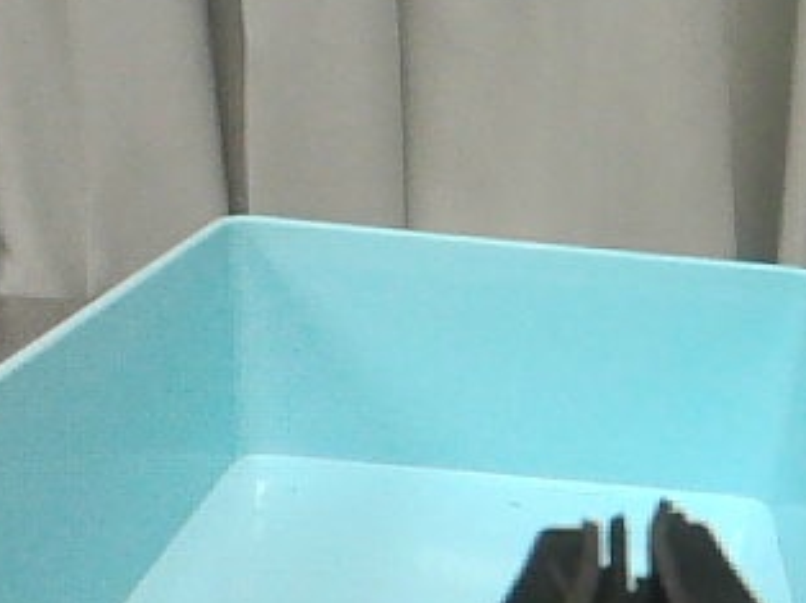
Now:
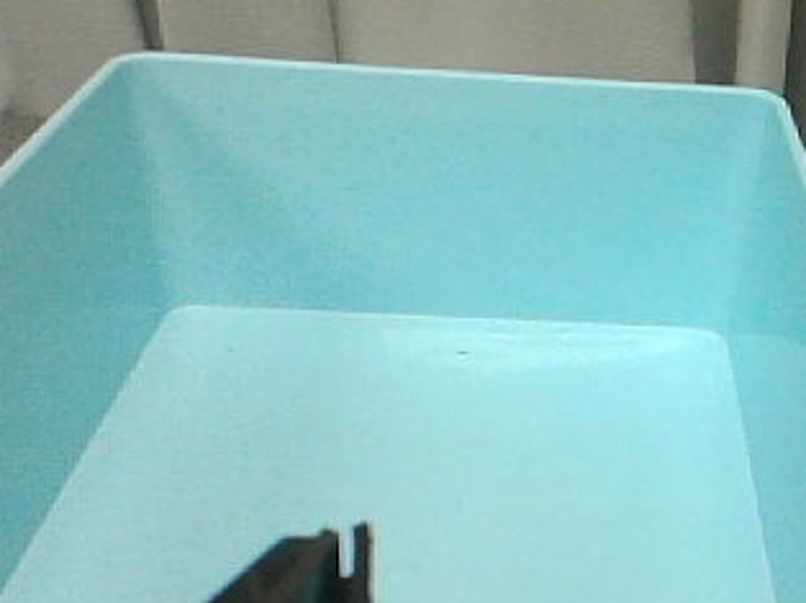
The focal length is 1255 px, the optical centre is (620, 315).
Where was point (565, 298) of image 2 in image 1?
[614, 462]
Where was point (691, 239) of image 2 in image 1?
[737, 407]
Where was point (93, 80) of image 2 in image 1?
[201, 231]
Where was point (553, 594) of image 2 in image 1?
out of view
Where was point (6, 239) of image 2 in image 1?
[116, 345]
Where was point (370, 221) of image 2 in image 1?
[436, 378]
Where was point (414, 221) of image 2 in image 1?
[476, 380]
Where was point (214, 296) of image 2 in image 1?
[282, 447]
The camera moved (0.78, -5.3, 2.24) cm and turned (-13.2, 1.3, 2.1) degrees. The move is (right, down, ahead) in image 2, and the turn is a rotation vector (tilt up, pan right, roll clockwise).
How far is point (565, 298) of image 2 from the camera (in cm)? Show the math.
Same point in image 1: (614, 462)
Lens distortion: small
Without the rotation = (614, 462) rotated by (13.2, -1.3, -2.1) degrees = (585, 172)
Disparity in y = 172 − 298 = -126 px
Pixels from centre = 172 − 315 = -143 px
Depth = (focal length × move down − pixels from centre × move ahead) / disparity = (1255 × (-5.3) − (-143) × 2.24) / (-126) = (-6651.5 − (-320.32)) / (-126) = -6331.18 / (-126) = 50.2 cm
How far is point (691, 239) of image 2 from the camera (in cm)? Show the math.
Same point in image 1: (737, 407)
Lens distortion: small
Without the rotation = (737, 407) rotated by (13.2, -1.3, -2.1) degrees = (707, 112)
Disparity in y = 112 − 239 = -127 px
Pixels from centre = 112 − 315 = -203 px
Depth = (focal length × move down − pixels from centre × move ahead) / disparity = (1255 × (-5.3) − (-203) × 2.24) / (-127) = (-6651.5 − (-454.72)) / (-127) = -6196.78 / (-127) = 48.8 cm
